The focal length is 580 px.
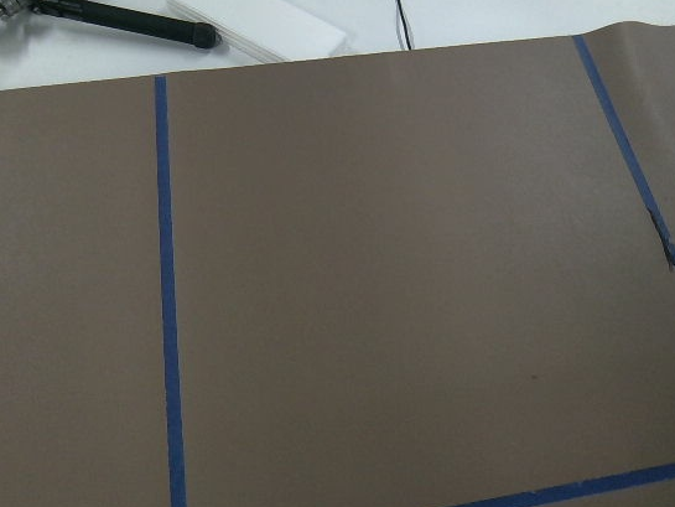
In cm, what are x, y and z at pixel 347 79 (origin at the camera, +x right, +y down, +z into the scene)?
(0.9, -15.9, 53.1)

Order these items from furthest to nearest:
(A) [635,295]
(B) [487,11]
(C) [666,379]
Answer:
(B) [487,11], (A) [635,295], (C) [666,379]

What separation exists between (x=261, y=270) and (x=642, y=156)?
346 millimetres

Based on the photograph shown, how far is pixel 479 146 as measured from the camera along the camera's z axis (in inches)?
19.79

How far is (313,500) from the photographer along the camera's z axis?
1.252 feet

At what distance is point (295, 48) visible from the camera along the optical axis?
65.2 cm

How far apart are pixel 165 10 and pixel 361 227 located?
41.2 cm

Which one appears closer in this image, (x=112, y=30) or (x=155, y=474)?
(x=155, y=474)

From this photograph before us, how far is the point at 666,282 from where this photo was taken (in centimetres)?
45.2

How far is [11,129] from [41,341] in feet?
0.644

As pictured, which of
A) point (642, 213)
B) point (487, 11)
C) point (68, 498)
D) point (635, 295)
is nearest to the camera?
point (68, 498)

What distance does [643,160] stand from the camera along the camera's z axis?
0.500 metres

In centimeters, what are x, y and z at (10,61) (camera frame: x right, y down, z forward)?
(-36.7, -21.5, 66.1)

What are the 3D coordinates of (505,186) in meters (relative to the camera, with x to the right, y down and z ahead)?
(0.143, -0.057, 0.486)

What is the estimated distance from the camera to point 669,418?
0.407 metres

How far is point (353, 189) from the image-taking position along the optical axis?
483mm

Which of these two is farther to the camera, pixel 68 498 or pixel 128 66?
pixel 128 66

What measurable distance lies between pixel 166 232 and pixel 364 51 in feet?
1.163

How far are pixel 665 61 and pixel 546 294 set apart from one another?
282mm

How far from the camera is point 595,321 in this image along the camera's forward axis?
1.433 ft

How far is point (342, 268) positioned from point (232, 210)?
103mm

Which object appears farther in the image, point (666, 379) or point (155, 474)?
point (666, 379)

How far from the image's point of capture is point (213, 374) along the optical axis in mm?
416
